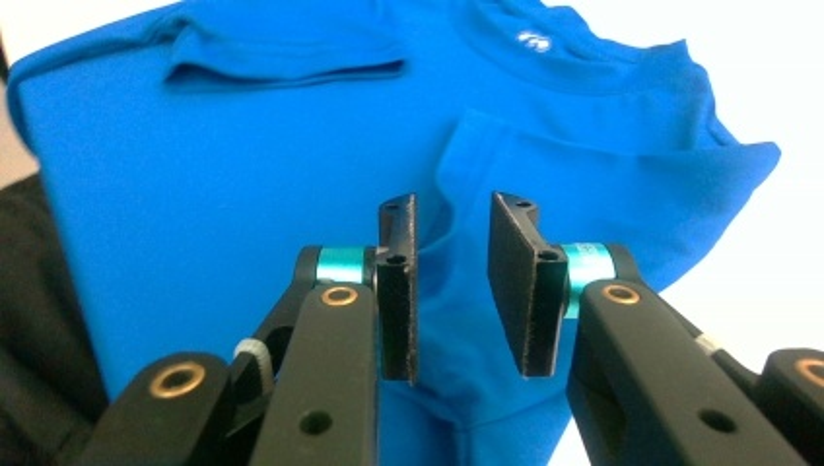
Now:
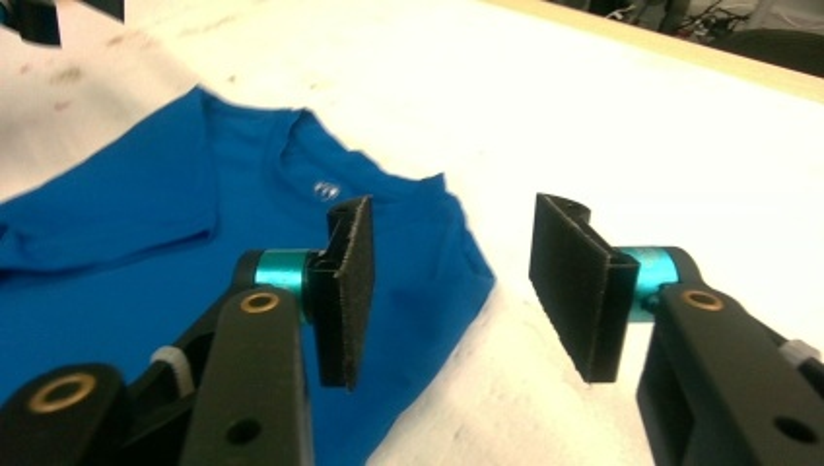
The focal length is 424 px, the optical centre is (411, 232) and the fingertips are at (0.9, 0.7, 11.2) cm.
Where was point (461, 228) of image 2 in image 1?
[711, 101]
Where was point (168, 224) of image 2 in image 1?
[351, 50]
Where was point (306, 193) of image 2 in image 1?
[508, 41]
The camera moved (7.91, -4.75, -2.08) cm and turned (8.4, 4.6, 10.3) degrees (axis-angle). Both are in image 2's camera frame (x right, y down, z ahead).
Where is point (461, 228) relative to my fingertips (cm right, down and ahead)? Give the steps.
Match in image 1: (711, 101)
Lens distortion: small
Corrected for the turn = (711, 101) rotated by (-8.4, -4.6, -10.3) degrees = (632, 127)
Shift in x = 632 - 461 = 171 px
Pixels from centre = 632 - 411 = 221 px
Depth = (focal length * move right - pixels from centre * move ahead) / shift = (424 * 7.91 - 221 * (-2.08)) / 171 = (3353.84 - (-459.68)) / 171 = 3813.52 / 171 = 22.3 cm
Right of the camera = (x - centre x) * depth / focal length = (461 - 411) * 22.3 / 424 = 2.6 cm
Down from the camera = (y - centre y) * depth / focal length = (228 - 232) * 22.3 / 424 = -0.2 cm
From the fingertips = (right, down, depth) - fingertips = (2.6, -0.2, 22.3) - (0.9, 0.7, 11.2) = (1.7, -0.9, 11.1) cm
If I closed now, would that point be between the fingertips? no
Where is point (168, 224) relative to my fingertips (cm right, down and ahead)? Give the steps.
Match in image 1: (351, 50)
Lens distortion: small
Corrected for the turn = (351, 50) rotated by (-8.4, -4.6, -10.3) degrees = (294, 133)
Shift in x = 294 - 168 = 126 px
Pixels from centre = 294 - 411 = -117 px
Depth = (focal length * move right - pixels from centre * move ahead) / shift = (424 * 7.91 - (-117) * (-2.08)) / 126 = (3353.84 - 243.36) / 126 = 3110.48 / 126 = 24.7 cm
Right of the camera = (x - centre x) * depth / focal length = (168 - 411) * 24.7 / 424 = -14.2 cm
Down from the camera = (y - centre y) * depth / focal length = (224 - 232) * 24.7 / 424 = -0.5 cm
From the fingertips = (right, down, depth) - fingertips = (-14.2, -0.5, 24.7) - (0.9, 0.7, 11.2) = (-15.1, -1.2, 13.5) cm
If I closed now, would that point be between the fingertips? no
